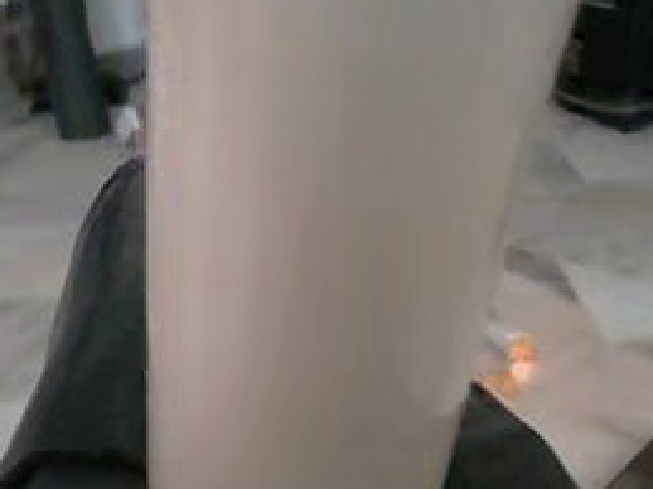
Distance of the spot at (301, 270) from the lens? No need to be exact.
Approximately 0.06 metres.
Work out how far the spot at (235, 439) is from the camera's viewpoint. No need to be exact.
Approximately 0.06 metres.
What's the depth of the spot at (313, 449) in this frame? No need to be exact.
Approximately 0.06 metres.
Can you tell how far the spot at (545, 467) is from the camera? No need to be exact.
Approximately 0.08 metres.
What's the depth of the spot at (394, 160) in this frame? No need to be exact.
Approximately 0.06 metres.
How far is the spot at (271, 449) from where the picture was taken? No need to be exact.
Approximately 0.06 metres.
